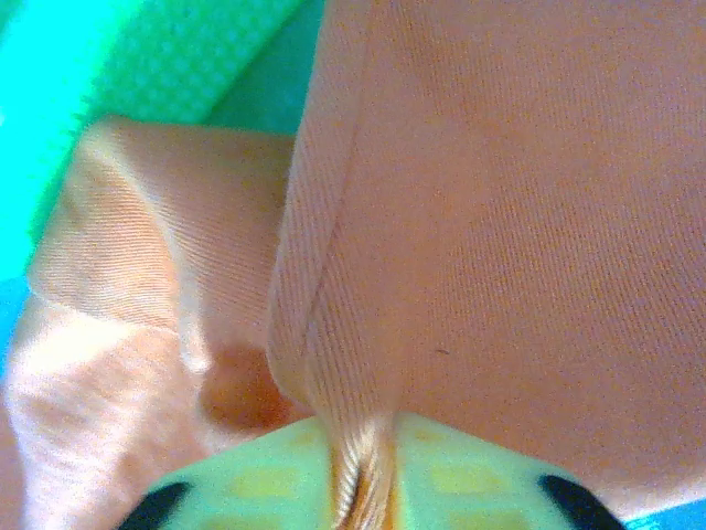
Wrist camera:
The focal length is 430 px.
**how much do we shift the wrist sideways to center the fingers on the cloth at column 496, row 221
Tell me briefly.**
Estimate: 43 millimeters right.

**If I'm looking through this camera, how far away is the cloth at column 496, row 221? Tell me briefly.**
137 millimeters, roughly.

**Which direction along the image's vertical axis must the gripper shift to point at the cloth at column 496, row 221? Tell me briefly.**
The answer is up.

